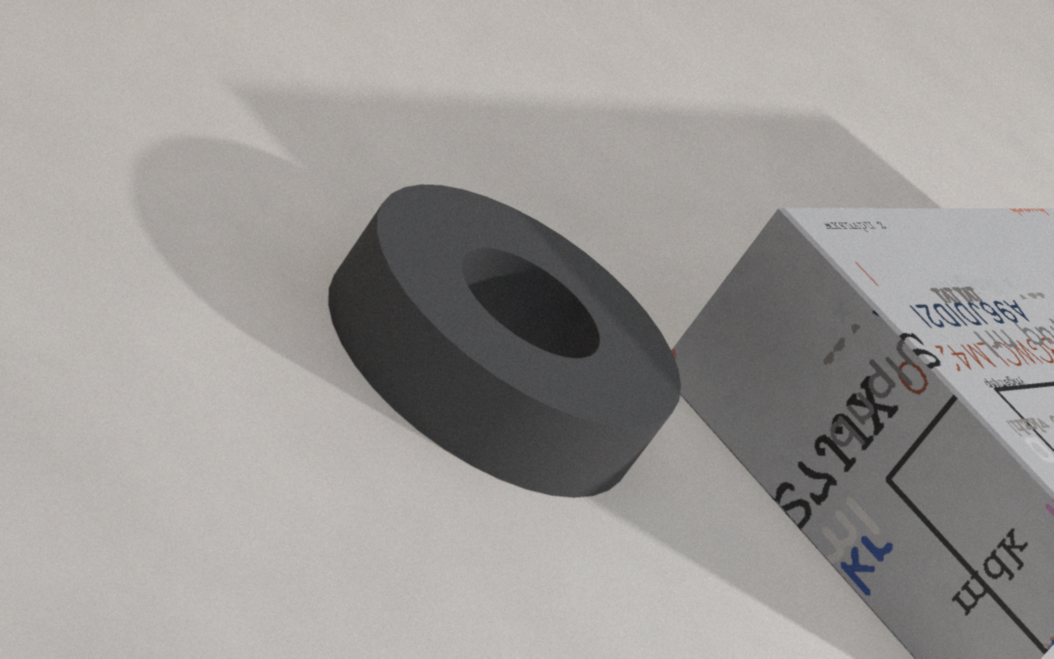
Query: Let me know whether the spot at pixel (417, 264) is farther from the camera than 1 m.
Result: No
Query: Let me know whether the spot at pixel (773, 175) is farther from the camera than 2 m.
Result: No
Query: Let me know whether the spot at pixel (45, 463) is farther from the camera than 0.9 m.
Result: No
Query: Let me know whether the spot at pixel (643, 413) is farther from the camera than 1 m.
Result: No
